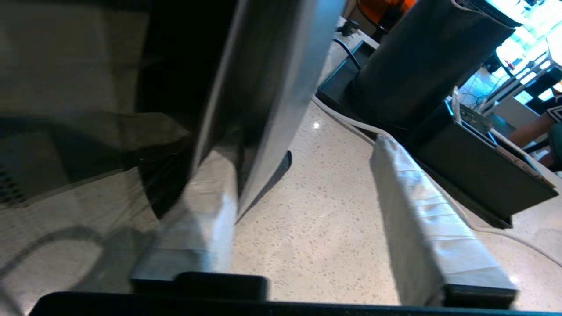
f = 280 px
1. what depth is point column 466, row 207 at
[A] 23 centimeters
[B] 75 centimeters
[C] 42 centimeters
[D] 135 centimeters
C
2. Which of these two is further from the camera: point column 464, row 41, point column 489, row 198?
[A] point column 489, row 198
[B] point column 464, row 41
A
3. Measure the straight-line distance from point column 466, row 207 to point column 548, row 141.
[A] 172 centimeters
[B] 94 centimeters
A
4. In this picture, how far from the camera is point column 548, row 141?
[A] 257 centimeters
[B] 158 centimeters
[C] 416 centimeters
B
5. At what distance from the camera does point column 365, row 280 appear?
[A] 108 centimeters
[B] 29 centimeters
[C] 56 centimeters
B
